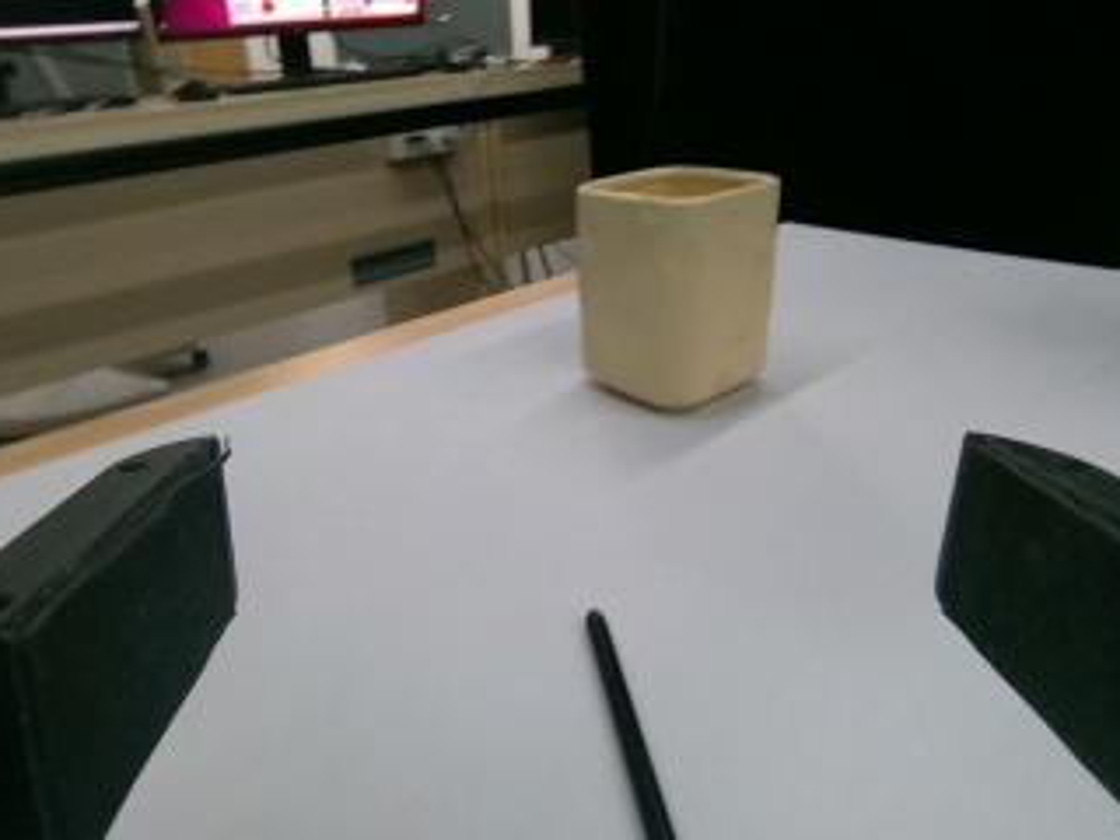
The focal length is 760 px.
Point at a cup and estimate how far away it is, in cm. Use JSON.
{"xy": [677, 281], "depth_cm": 35.7}
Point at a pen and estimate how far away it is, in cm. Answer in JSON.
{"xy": [628, 726], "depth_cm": 21.7}
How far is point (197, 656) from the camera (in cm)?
8.4
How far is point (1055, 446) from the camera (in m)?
0.338
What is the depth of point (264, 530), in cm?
33.0
